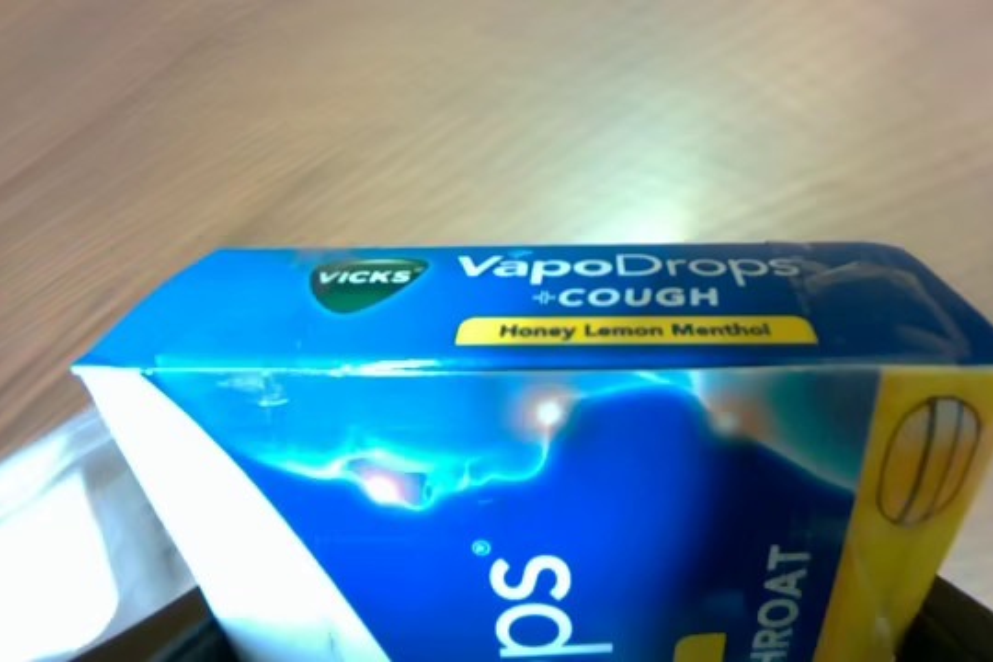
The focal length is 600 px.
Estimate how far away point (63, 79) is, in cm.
36.9
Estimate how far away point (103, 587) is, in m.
0.335
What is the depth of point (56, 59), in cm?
36.9
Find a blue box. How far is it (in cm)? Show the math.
Pixel: (543, 442)
Edge pixels: (124, 452), (992, 452)
Size in pixels = 992 − 124 = 868 px
Real size ≈ 8.3 cm
Depth = focal length × real size ÷ size in pixels = 600 × 8.3 ÷ 868 = 5.7 cm
